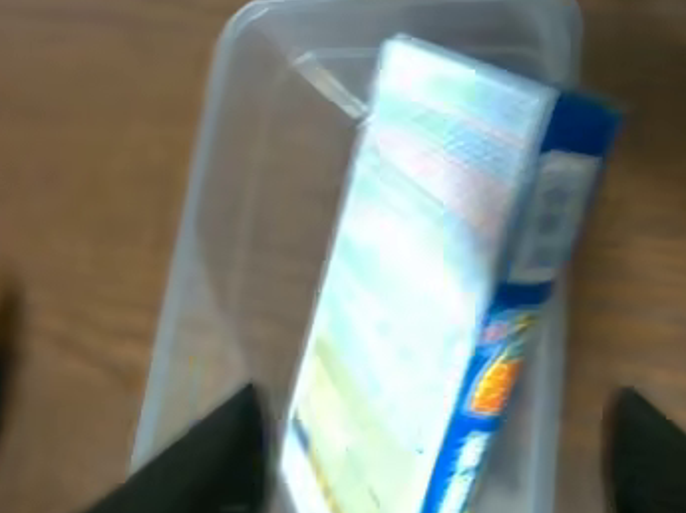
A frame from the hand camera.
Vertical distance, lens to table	28.5 centimeters
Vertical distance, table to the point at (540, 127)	11.7 centimeters
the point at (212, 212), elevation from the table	9.6 centimeters
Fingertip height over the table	18.9 centimeters
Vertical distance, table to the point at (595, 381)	0.0 centimeters
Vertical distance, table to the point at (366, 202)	7.7 centimeters
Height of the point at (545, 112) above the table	11.8 centimeters
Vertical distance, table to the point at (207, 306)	8.4 centimeters
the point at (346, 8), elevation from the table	9.2 centimeters
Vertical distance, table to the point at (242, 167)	9.2 centimeters
